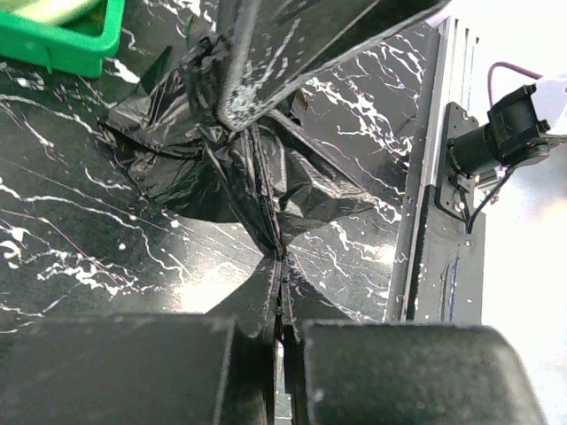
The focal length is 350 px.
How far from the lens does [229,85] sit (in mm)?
100

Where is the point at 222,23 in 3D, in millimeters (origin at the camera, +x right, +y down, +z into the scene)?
(-18, -55, 98)

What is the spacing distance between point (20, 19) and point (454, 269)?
0.524 metres

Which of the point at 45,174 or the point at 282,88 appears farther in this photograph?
the point at 45,174

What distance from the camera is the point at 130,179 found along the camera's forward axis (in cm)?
31.1

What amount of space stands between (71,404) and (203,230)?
1.000 feet

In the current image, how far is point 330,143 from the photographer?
1.409ft

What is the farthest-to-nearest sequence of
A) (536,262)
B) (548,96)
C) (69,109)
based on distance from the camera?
(536,262) → (548,96) → (69,109)

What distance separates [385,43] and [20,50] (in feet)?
1.546

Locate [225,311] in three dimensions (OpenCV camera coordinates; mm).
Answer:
(-14, 22, 79)

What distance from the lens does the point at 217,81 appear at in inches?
3.97

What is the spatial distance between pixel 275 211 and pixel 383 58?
18.75 inches

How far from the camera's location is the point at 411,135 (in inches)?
19.80

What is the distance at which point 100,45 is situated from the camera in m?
0.265

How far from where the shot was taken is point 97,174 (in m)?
0.299

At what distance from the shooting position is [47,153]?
0.938 feet

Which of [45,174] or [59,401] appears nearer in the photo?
[59,401]

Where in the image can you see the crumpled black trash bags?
(177, 168)
